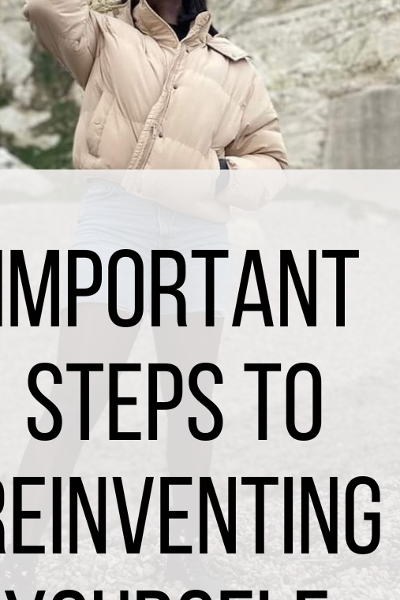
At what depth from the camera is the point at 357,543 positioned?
10.4 ft

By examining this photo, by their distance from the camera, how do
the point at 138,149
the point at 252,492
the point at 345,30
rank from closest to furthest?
the point at 138,149 → the point at 252,492 → the point at 345,30

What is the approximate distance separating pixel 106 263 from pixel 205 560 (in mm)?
1119

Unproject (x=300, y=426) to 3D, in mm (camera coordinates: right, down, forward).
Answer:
(784, 979, 6468)

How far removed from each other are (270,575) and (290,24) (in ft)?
40.1

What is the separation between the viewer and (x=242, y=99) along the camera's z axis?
2.47 metres

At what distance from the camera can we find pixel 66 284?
248 centimetres

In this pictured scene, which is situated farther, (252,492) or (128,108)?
(252,492)

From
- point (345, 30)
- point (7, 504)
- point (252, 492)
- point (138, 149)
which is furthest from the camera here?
point (345, 30)

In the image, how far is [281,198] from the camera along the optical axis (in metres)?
12.1

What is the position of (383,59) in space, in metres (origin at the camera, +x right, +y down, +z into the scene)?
(2.70, -3.53, 11.69)

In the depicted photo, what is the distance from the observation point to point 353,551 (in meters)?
3.10

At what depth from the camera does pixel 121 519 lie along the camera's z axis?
2613 mm

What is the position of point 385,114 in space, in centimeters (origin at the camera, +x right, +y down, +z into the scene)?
(217, -217, 936)

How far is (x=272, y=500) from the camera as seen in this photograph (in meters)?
3.90

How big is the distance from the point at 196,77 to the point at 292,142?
36.6ft

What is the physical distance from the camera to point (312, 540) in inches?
135

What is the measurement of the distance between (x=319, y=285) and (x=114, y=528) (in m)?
6.93

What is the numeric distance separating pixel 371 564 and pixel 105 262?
5.08ft

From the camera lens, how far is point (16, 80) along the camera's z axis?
56.3 ft

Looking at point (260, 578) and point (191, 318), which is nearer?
point (191, 318)

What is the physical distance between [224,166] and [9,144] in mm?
15299
